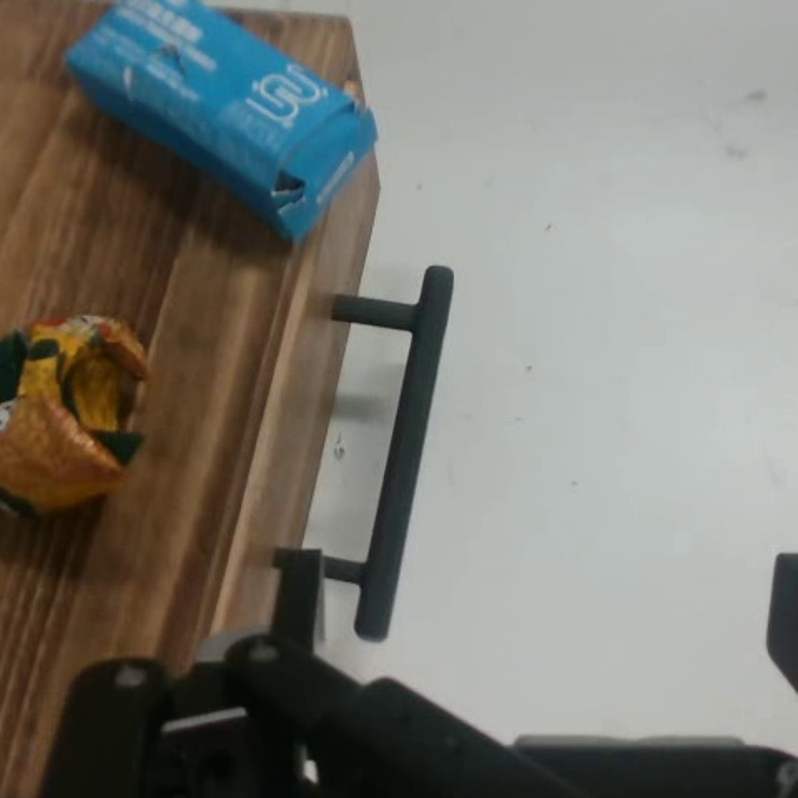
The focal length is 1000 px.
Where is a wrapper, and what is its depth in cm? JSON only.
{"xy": [49, 416], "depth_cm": 32.6}
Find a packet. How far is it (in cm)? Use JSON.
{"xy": [226, 103], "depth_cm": 39.0}
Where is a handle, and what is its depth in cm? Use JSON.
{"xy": [401, 451], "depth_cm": 45.2}
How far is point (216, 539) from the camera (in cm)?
37.6
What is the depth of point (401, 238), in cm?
57.2
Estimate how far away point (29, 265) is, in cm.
43.1
